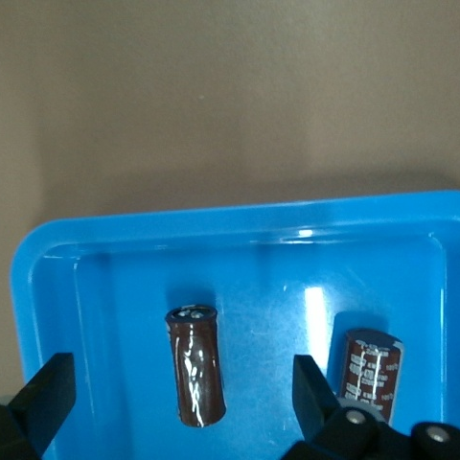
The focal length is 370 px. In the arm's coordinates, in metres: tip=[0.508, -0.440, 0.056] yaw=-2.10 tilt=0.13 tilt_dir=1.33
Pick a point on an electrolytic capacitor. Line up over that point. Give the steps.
Electrolytic capacitor: at (196, 364)
Where the gripper would land: (196, 341)
Gap right in the picture ≈ 0.000 m
Gap up in the picture ≈ -0.013 m
Picture right, in the arm's axes = (cos(yaw), sin(yaw)) = (cos(-2.10), sin(-2.10)) = (-0.505, -0.863)
Picture up, in the arm's axes = (-sin(yaw), cos(yaw)) = (0.863, -0.505)
Move = gap right × picture right + gap up × picture up = 0.000 × (-0.505, -0.863) + (-0.013) × (0.863, -0.505) = (-0.011, 0.007) m
Goal = tip + move = (0.508, -0.440) + (-0.011, 0.007) = (0.497, -0.433) m
Length of the move = √((-0.011)² + 0.007²) = 0.013 m
Already lined up (within 0.02 m)? 0.013 < 0.02, so yes
